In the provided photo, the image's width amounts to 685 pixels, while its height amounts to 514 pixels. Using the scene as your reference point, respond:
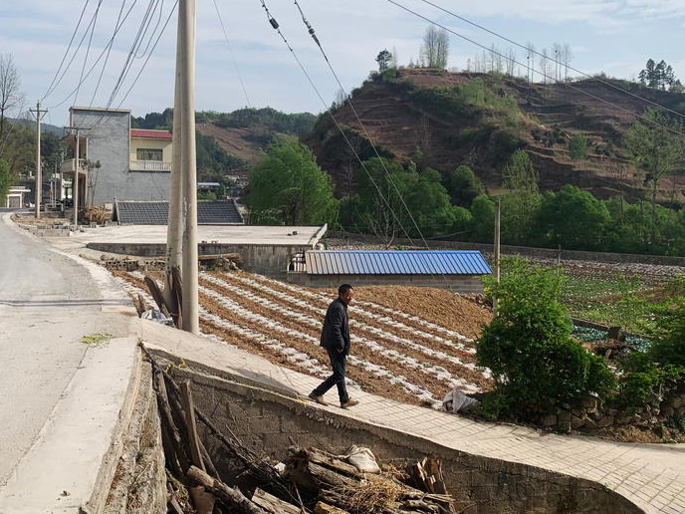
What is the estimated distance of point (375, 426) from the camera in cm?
692

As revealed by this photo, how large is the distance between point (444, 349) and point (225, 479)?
7.33 metres

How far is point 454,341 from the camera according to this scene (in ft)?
45.9

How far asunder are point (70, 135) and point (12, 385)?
138 ft

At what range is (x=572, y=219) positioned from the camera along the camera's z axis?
5141 centimetres

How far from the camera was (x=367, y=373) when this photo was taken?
10.3 m

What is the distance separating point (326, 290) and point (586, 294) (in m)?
17.7

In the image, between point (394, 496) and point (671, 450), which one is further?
point (671, 450)

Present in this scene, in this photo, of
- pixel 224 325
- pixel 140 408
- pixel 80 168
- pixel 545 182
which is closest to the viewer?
pixel 140 408

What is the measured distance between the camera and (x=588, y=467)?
295 inches

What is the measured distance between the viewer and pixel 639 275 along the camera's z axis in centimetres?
3761

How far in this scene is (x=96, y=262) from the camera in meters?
17.6

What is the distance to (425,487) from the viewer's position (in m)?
6.52

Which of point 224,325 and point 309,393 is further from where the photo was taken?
point 224,325

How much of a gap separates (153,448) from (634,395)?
664 centimetres

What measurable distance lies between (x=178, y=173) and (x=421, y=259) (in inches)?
512

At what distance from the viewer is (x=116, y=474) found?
424 cm

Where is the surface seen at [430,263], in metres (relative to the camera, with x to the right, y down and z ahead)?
(2.88, 0.20, 21.65)

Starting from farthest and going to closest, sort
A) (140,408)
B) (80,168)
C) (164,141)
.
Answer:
(164,141) > (80,168) > (140,408)

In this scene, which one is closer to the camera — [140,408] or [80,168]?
[140,408]

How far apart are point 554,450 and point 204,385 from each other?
13.8 ft

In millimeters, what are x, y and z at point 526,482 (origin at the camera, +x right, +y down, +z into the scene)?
(1939, 2377, 7073)

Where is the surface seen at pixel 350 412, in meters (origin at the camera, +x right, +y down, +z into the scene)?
(0.09, 1.69, 7.26)
